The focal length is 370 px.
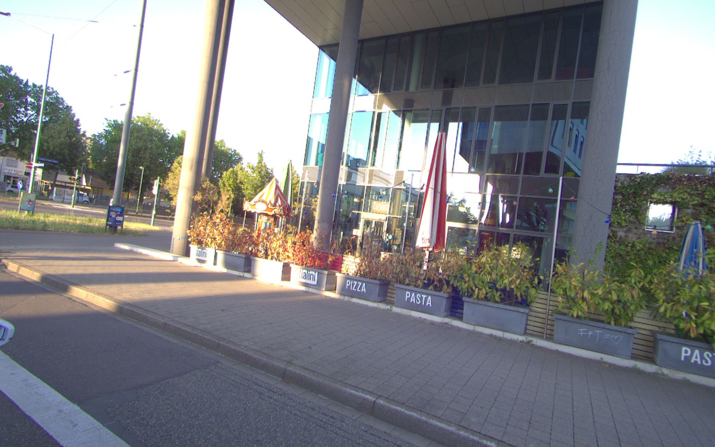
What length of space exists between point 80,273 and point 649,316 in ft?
32.3

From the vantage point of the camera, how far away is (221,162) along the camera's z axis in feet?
244

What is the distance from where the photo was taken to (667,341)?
4.92 meters

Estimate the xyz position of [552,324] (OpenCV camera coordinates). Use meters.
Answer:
(3.18, 1.45, 6.06)

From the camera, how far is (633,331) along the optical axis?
5.09 meters

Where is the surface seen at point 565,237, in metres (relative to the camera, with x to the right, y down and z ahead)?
(7.44, 0.15, 13.22)

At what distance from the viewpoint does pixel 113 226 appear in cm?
1669

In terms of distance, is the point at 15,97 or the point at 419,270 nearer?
the point at 419,270

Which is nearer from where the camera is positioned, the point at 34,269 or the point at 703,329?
the point at 703,329

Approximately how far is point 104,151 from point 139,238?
56.9 metres

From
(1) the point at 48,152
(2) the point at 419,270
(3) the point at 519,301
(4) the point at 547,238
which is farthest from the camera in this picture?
(1) the point at 48,152

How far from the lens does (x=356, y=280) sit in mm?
7296

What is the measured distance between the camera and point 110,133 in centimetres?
6500

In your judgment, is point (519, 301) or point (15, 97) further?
point (15, 97)

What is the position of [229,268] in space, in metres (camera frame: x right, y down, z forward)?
(-3.22, 0.84, 9.13)

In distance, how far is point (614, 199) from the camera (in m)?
7.37

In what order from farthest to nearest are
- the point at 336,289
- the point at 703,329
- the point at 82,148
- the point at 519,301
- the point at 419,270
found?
the point at 82,148 → the point at 336,289 → the point at 419,270 → the point at 519,301 → the point at 703,329

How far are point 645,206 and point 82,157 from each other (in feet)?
203

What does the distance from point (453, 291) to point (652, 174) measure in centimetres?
1502

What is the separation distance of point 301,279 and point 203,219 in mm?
5602

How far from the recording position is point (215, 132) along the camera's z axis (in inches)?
540

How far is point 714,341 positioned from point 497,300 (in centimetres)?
279

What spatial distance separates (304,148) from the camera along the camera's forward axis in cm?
1935
